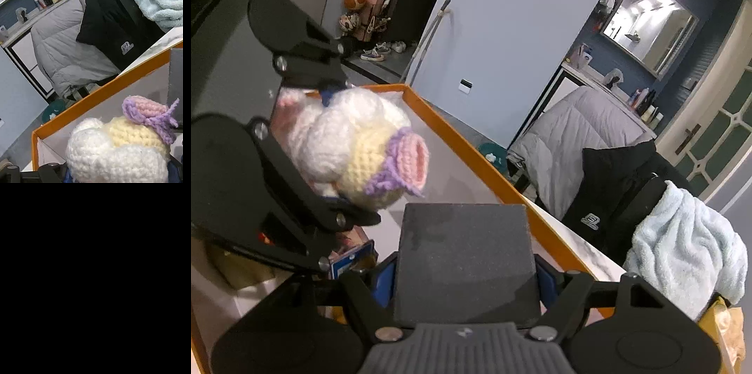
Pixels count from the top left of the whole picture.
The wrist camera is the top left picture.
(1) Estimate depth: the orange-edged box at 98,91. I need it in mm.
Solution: It's 194 mm away.
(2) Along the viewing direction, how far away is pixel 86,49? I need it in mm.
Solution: The depth is 704 mm.
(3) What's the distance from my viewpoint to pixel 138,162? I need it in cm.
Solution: 8.6 cm, roughly.
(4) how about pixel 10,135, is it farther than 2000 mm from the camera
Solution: nope
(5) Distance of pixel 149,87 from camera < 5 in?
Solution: nope
